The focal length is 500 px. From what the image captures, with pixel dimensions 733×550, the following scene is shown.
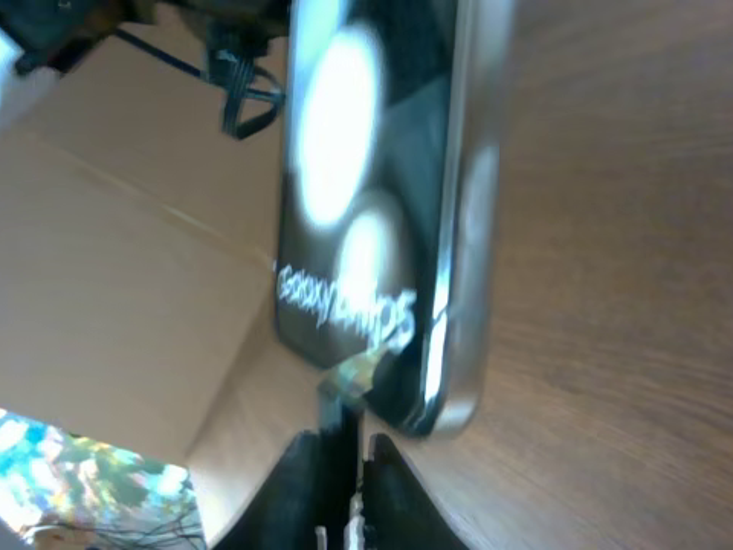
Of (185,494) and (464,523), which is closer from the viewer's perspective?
(464,523)

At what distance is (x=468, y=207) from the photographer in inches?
2.50

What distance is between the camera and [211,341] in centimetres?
87.4

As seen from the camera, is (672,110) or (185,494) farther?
(185,494)

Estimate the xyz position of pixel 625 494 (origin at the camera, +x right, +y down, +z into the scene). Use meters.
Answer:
(0.138, 0.117, 0.267)

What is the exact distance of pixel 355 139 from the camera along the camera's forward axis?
0.279 feet

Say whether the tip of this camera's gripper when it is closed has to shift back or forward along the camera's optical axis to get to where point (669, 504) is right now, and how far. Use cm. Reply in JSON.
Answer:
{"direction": "forward", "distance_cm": 15.3}

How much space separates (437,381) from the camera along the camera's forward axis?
63 mm

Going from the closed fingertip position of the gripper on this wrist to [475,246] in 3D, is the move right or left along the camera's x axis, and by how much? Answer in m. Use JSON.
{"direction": "right", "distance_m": 0.018}

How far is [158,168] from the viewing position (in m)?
0.800

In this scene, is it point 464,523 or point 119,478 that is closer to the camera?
point 464,523

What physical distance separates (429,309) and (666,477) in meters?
0.258

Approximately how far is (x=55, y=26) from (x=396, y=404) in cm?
21.1

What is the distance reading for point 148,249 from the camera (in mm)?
810

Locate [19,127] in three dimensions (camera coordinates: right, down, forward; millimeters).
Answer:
(-516, -219, 710)

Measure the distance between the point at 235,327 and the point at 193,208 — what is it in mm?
224

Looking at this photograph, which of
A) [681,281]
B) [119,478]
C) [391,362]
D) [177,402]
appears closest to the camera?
[391,362]

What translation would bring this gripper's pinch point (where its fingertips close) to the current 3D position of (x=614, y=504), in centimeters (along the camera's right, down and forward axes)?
(13.7, 8.9, 17.4)

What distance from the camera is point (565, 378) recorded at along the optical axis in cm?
32.8

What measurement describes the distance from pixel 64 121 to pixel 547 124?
2.265ft

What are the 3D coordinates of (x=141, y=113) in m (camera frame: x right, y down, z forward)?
(-0.361, -0.259, 0.777)

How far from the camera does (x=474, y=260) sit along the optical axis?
64 millimetres

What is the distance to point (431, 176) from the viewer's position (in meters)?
0.067

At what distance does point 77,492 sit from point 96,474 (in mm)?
122

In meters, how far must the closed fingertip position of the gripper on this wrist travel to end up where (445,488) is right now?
0.306

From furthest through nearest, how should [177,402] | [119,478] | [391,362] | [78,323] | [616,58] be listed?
[119,478] > [177,402] > [78,323] > [616,58] > [391,362]

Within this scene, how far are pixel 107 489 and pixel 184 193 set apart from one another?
225.8 centimetres
